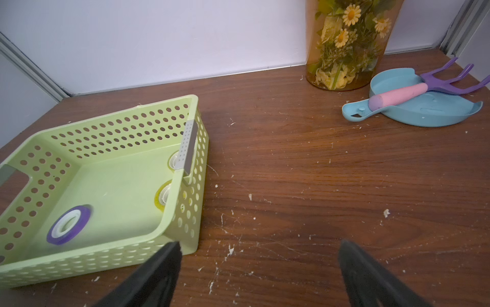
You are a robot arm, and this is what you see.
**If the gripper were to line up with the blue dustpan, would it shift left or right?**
Right

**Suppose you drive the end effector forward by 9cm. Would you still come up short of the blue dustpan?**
Yes

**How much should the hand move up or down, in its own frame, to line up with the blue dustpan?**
2.7cm up

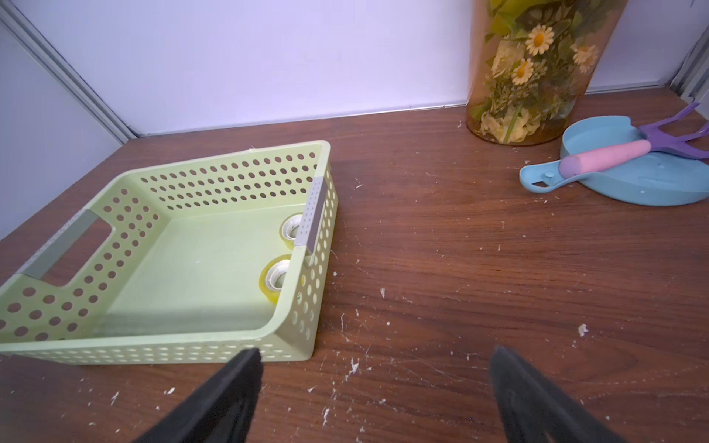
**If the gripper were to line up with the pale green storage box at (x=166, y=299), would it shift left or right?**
Left

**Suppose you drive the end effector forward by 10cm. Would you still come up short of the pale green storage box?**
Yes

